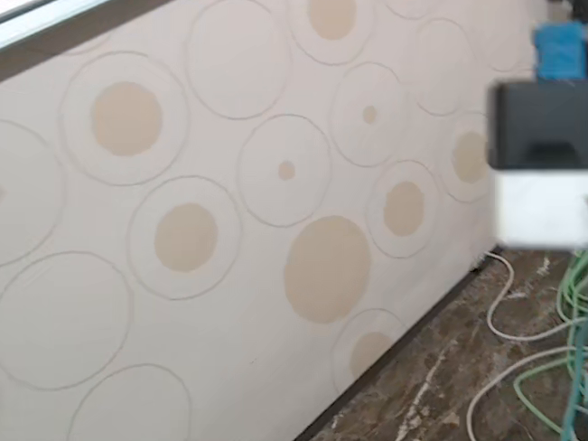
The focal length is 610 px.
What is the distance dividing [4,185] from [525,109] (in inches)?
16.98

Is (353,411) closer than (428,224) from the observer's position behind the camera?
Yes

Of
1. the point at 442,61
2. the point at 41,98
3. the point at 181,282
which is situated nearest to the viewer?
the point at 41,98

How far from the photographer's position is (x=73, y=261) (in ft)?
1.71

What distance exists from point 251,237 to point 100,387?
171 mm

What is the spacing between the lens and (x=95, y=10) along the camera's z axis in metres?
0.49

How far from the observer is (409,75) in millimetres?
650

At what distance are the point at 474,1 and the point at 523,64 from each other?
112 millimetres

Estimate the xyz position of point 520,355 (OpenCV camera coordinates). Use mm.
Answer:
(210, 114, 552)

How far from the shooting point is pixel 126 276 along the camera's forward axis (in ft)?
1.78

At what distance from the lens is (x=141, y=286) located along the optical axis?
0.55m

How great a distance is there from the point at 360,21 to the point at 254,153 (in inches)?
6.77

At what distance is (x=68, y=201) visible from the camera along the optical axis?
1.673 ft

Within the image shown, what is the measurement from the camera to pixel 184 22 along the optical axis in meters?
0.53

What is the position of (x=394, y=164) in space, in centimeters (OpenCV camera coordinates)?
(11.3, -5.9, 66.0)

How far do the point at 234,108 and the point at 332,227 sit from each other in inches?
6.22

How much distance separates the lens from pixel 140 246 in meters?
0.54

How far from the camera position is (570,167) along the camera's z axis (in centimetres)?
15.7

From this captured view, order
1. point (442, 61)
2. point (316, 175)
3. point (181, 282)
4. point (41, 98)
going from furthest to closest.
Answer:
1. point (442, 61)
2. point (316, 175)
3. point (181, 282)
4. point (41, 98)

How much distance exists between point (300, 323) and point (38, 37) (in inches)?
13.48

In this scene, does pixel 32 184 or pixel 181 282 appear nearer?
pixel 32 184

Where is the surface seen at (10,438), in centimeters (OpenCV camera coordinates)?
(-21.5, 15.4, 52.3)

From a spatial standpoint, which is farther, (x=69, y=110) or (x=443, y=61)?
(x=443, y=61)
